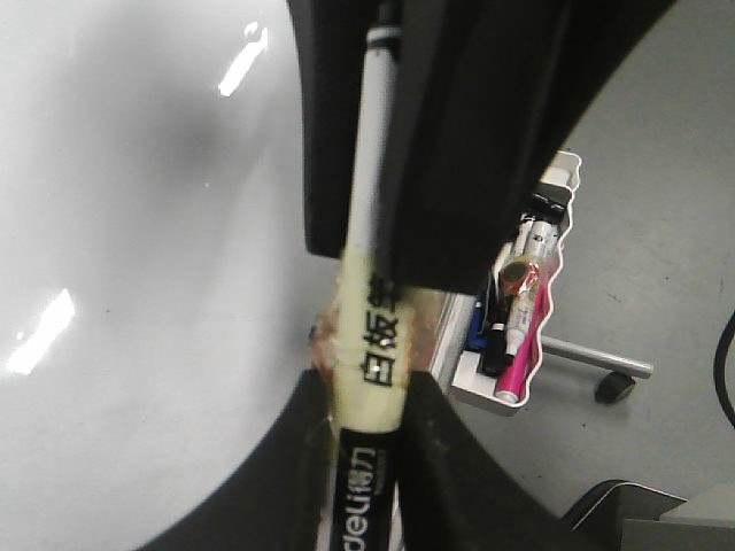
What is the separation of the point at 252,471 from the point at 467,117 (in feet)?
0.19

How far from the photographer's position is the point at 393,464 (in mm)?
100

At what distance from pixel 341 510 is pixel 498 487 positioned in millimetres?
36

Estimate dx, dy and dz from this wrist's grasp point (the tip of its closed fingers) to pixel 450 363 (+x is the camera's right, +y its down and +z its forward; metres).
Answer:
(0.035, 0.013, 0.119)

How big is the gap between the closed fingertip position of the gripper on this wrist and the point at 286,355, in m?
0.08

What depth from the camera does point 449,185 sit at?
0.09 metres

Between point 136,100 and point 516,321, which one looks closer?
point 136,100

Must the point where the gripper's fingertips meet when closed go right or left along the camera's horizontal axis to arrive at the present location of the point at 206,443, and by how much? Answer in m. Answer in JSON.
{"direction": "left", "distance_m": 0.048}

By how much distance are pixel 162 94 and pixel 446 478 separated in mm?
156

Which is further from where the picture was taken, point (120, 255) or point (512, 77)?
point (120, 255)

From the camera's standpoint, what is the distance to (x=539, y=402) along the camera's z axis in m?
1.08

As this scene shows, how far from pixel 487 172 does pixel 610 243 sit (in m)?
1.27

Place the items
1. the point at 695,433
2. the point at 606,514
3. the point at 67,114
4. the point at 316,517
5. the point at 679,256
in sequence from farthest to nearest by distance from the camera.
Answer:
the point at 679,256, the point at 695,433, the point at 606,514, the point at 67,114, the point at 316,517

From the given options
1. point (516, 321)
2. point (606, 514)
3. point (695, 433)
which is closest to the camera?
point (516, 321)

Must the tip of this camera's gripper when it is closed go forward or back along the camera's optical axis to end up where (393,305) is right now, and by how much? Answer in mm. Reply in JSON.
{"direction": "back", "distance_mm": 20}

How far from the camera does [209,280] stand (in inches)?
7.39

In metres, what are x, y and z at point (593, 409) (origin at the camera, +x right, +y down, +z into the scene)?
(0.419, 0.292, 1.064)

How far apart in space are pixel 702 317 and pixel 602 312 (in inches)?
7.70

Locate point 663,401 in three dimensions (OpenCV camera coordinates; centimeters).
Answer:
(55.0, 27.7, 106.6)

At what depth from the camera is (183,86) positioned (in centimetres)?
18.9

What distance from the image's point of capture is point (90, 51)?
173mm

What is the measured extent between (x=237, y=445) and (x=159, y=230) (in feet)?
0.23

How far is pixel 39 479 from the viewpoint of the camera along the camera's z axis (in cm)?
15.1

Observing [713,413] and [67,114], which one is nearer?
[67,114]

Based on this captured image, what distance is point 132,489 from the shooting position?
162 millimetres

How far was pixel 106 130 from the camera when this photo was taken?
17.4 cm

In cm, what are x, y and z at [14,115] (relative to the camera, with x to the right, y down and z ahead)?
(-9.8, -3.8, 15.9)
